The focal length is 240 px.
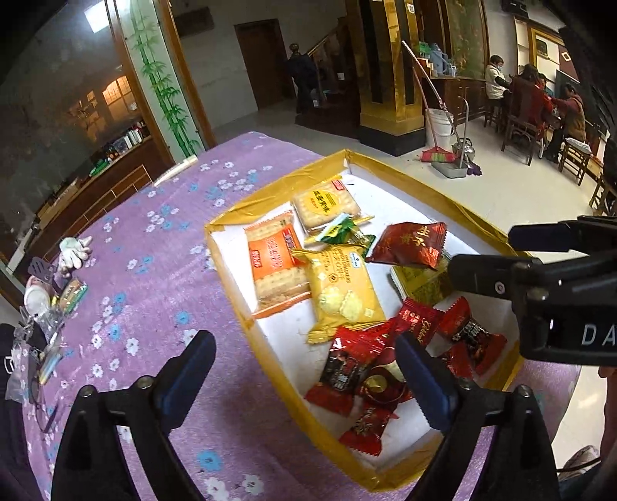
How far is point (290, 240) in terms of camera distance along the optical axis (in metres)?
0.252

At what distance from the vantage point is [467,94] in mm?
1973

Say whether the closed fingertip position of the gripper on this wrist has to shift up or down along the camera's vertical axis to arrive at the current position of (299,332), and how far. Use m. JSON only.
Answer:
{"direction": "down", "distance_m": 0.025}

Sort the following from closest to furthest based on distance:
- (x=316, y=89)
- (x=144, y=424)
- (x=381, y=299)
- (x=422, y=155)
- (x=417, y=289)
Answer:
1. (x=144, y=424)
2. (x=417, y=289)
3. (x=381, y=299)
4. (x=422, y=155)
5. (x=316, y=89)

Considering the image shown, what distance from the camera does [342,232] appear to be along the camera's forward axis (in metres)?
0.219

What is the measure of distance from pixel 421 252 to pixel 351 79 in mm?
3305

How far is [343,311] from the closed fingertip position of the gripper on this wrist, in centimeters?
5.5

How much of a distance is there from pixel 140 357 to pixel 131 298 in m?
0.107

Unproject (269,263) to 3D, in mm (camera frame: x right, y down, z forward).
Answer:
(-36, -2, 239)

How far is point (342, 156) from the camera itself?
12.58 inches

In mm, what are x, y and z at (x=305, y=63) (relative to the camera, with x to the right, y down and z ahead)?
(2, -2479, 2122)

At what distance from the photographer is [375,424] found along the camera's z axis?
0.129 metres

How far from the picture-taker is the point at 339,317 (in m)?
0.178

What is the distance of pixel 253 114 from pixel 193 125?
352.5cm

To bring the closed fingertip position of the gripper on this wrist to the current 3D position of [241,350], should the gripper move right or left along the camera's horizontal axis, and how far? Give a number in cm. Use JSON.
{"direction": "left", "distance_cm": 5.9}

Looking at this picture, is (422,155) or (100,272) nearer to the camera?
(100,272)

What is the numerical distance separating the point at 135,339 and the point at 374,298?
11.10 inches

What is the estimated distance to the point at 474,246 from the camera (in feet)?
0.680

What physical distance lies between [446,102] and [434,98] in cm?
36.7

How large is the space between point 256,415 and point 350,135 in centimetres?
259.3

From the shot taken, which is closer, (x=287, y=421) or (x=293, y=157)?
(x=287, y=421)

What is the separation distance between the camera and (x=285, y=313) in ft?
0.721

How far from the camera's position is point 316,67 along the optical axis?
7.215 feet

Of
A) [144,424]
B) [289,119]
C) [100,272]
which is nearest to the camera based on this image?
[144,424]

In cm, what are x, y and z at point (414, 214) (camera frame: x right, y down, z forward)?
(13.2, -6.3, 26.0)

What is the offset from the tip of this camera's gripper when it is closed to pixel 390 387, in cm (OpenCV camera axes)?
(6.1, 5.2, 1.4)
